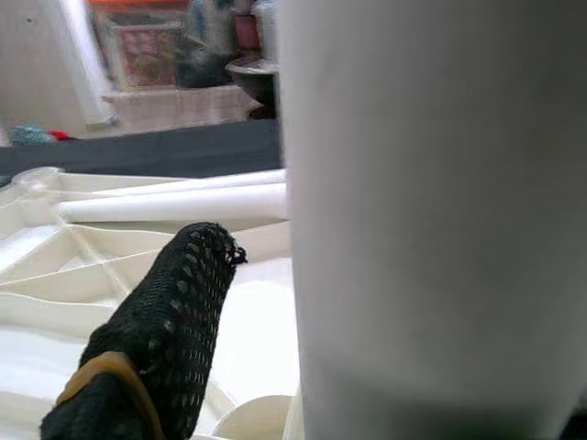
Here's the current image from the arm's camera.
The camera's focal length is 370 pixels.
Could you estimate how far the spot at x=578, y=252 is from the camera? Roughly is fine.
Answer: 6 cm.
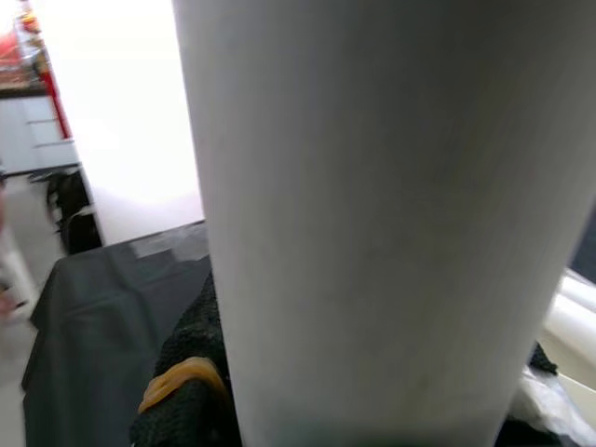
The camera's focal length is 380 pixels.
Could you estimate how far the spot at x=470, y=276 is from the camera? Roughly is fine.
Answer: 5 cm.
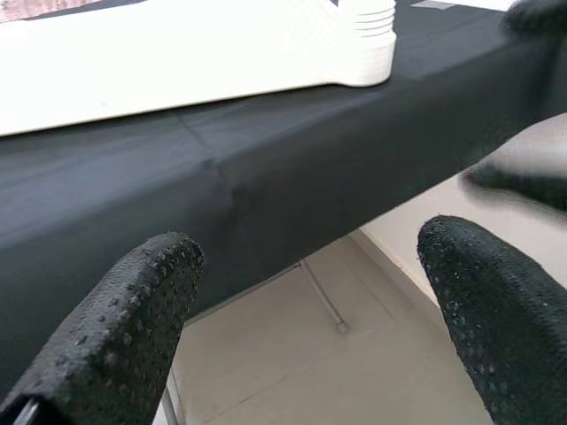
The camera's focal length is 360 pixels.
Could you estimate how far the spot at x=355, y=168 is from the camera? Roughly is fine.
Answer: 33 cm.
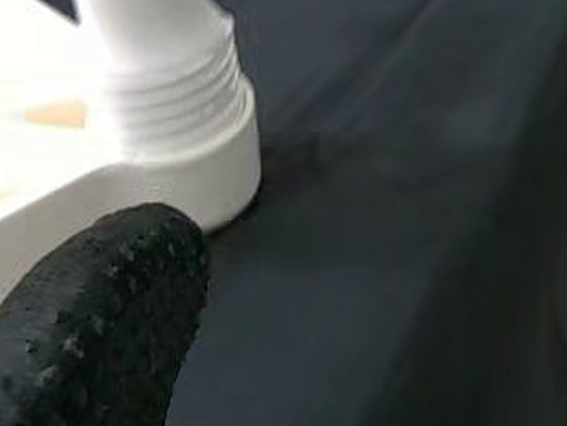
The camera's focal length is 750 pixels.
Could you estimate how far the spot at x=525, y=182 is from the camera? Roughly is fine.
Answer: 33 cm.
